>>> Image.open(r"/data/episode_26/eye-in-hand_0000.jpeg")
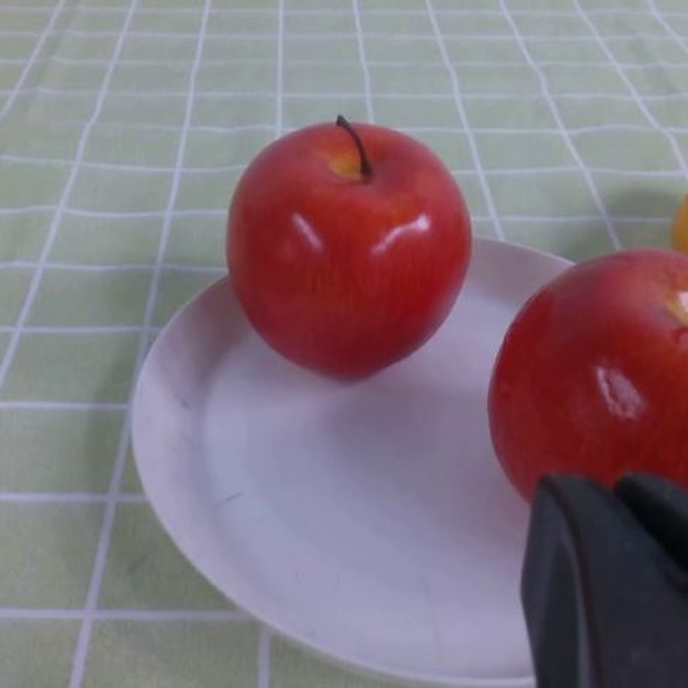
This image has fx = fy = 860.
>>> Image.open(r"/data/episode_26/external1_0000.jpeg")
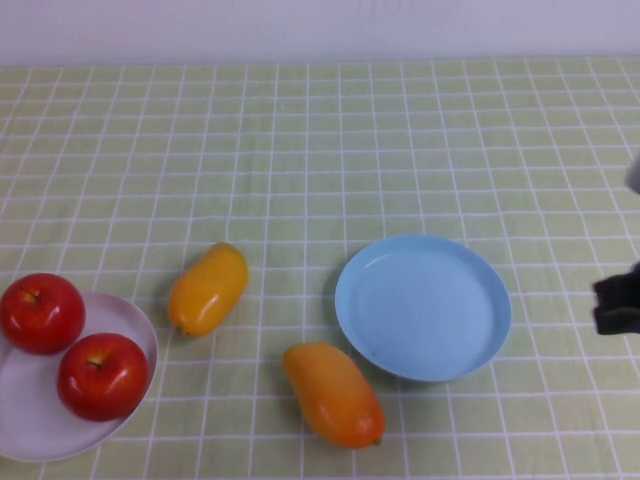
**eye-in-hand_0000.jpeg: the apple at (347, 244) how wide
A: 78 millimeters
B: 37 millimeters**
A

